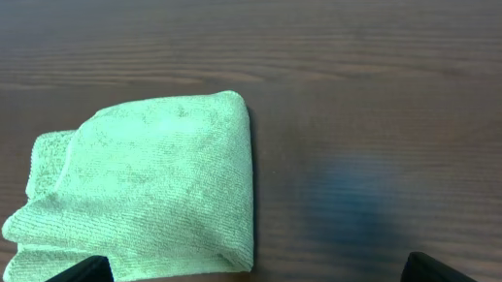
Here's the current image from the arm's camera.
Input: Would the cloth make it through a 9 cm-wide passage? Return a boolean.
Output: false
Input: Estimate depth: the cloth. (in cm)
Output: roughly 18.9 cm
